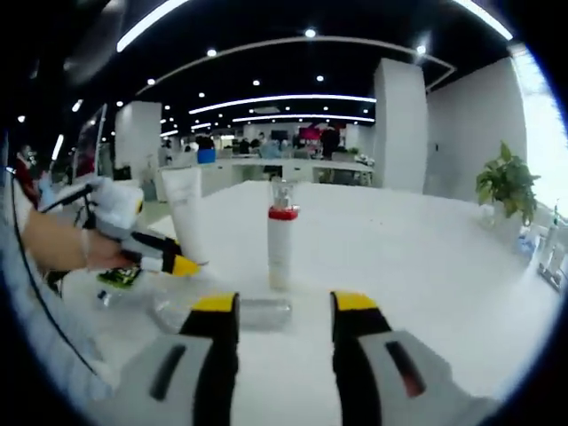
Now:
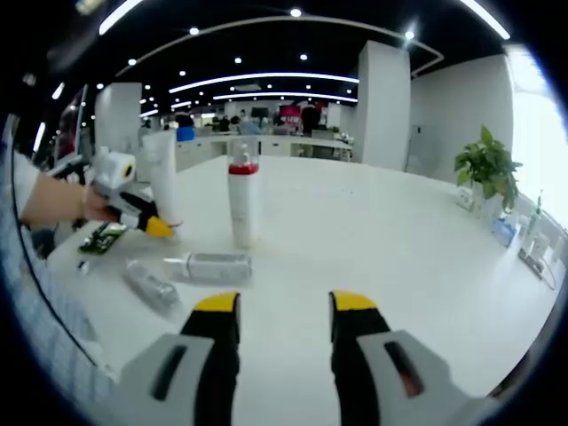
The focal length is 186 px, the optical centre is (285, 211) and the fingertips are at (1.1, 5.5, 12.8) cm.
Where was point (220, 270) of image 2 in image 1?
[260, 315]
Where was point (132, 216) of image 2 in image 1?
[155, 258]
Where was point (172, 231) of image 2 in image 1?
[199, 268]
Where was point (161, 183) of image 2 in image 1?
[187, 223]
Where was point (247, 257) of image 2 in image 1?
[287, 302]
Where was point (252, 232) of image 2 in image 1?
[290, 275]
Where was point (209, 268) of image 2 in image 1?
[249, 314]
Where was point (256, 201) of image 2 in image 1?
[295, 245]
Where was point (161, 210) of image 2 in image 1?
[188, 250]
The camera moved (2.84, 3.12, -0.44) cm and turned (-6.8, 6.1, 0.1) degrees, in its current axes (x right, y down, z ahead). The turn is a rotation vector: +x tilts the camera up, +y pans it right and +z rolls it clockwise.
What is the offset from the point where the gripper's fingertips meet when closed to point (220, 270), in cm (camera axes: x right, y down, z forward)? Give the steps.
Match in image 1: (260, 315)
Lens distortion: too large to triangulate
Depth by eye ≈ 21.6 cm
Right of the camera ≈ -8.2 cm
Down from the camera ≈ 7.4 cm
Offset = (right, down, depth) − fingertips = (-8.2, 7.4, 21.6) − (1.1, 5.5, 12.8) = (-9.3, 1.9, 8.8) cm
If I closed now, would that point be between the fingertips? no
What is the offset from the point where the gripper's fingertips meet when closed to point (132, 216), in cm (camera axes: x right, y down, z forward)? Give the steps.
Match in image 1: (155, 258)
Lens distortion: too large to triangulate
Depth by eye ≈ 21.7 cm
Right of the camera ≈ -23.8 cm
Down from the camera ≈ 0.7 cm
Offset = (right, down, depth) − fingertips = (-23.8, 0.7, 21.7) − (1.1, 5.5, 12.8) = (-24.9, -4.8, 8.9) cm
If I closed now, would that point be between the fingertips? no
